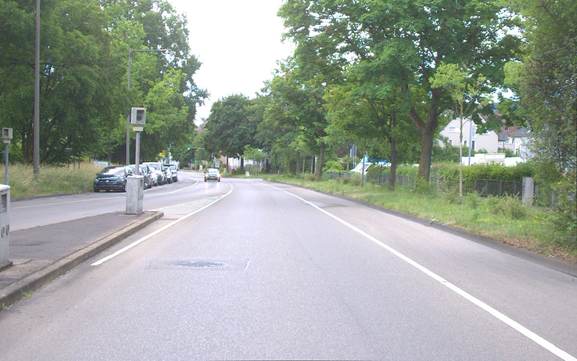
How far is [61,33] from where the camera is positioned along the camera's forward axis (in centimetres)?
5292

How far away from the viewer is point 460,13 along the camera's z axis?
138 feet

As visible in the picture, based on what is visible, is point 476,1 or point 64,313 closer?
point 64,313

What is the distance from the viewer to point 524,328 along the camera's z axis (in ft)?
32.0

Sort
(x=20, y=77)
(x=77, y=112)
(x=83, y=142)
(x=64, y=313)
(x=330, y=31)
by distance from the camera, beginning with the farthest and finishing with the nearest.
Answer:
1. (x=83, y=142)
2. (x=77, y=112)
3. (x=20, y=77)
4. (x=330, y=31)
5. (x=64, y=313)

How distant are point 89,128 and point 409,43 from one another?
3741 centimetres

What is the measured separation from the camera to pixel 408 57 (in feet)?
123

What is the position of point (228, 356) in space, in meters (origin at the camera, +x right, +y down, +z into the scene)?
(-0.46, 1.42, 8.20)

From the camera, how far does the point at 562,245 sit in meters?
16.9

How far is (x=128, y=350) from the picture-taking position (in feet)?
27.2

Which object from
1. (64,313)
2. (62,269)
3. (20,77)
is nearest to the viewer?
(64,313)

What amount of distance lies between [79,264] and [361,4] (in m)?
27.5

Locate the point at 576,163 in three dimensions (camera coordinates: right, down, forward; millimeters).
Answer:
(5207, -238, 18470)

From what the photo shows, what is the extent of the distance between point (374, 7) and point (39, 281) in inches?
1229

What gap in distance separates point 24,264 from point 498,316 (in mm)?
6316

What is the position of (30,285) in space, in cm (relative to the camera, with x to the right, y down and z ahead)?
(-283, 119, 1138)

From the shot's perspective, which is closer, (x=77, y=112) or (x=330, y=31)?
(x=330, y=31)

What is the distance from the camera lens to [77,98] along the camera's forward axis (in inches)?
2602

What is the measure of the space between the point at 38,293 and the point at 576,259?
8.19 metres

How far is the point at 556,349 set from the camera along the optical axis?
874 centimetres

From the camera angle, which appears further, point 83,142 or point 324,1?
point 83,142

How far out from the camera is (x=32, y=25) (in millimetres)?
49521

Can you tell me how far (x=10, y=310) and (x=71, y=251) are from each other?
522 centimetres
